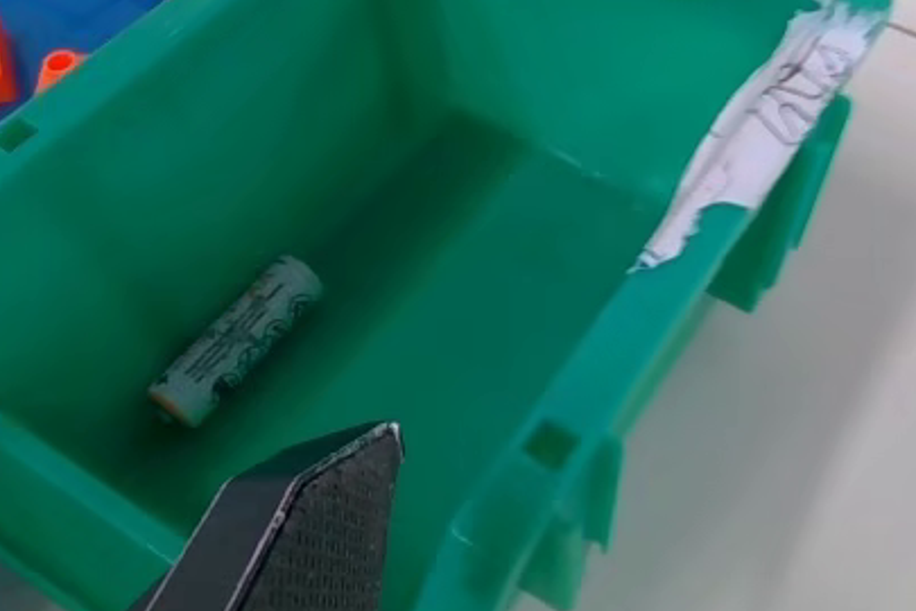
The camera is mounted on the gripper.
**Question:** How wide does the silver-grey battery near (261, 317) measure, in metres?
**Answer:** Approximately 0.015 m

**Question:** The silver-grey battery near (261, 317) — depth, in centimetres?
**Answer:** Approximately 22.2 cm

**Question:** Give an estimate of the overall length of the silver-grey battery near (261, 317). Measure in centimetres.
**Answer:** Approximately 5.1 cm

